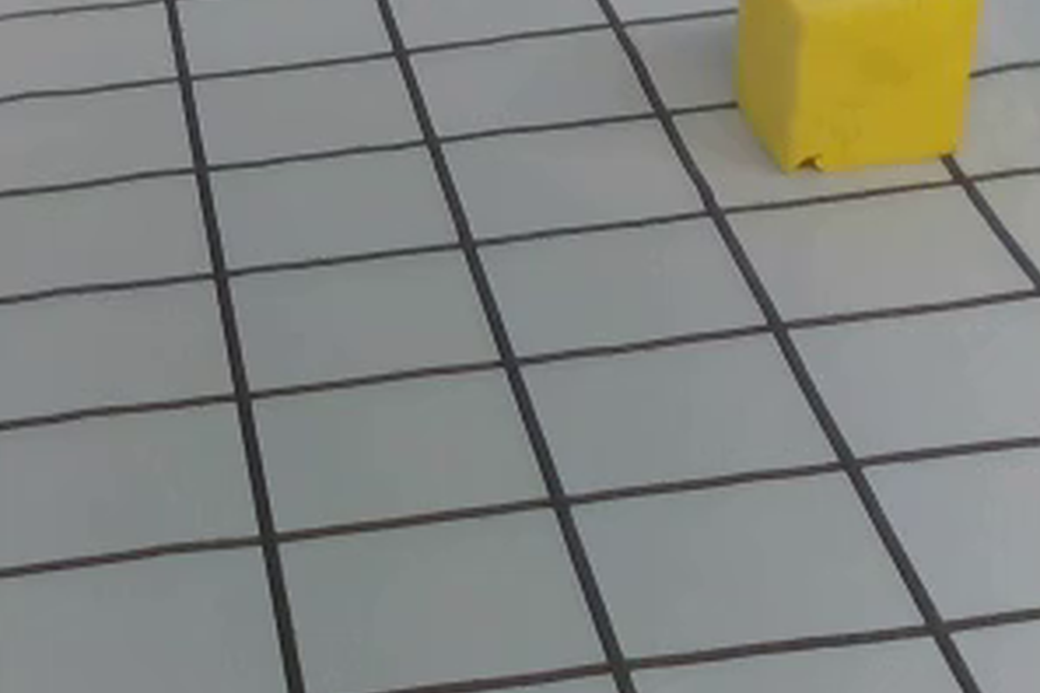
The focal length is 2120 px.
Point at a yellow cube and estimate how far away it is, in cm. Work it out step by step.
Location: (859, 19)
Endpoints: (740, 45), (971, 45)
Size in pixels = 971 − 740 = 231 px
Actual size ≈ 4.5 cm
Distance from the camera = focal length × actual size / size in pixels = 2120 × 4.5 / 231 = 41.3 cm
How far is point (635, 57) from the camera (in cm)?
47.7
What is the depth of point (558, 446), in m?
0.370
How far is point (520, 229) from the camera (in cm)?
42.5
